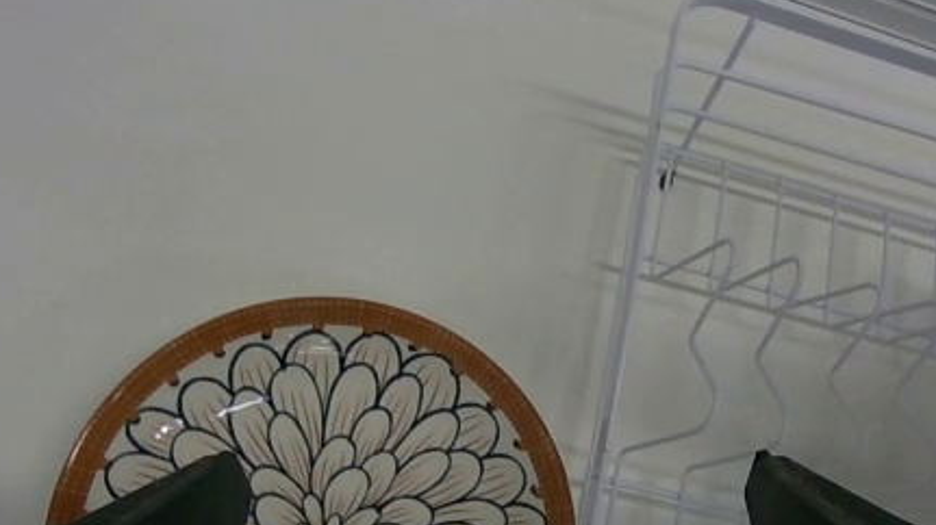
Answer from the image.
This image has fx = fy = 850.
### Is the rack at (904, 280) neither right of the centre nor in the exact middle of the photo?
No.

### Suppose the planner mirrors the frame horizontally. Which side, left or right, holds the rack at (904, 280)?
Left.

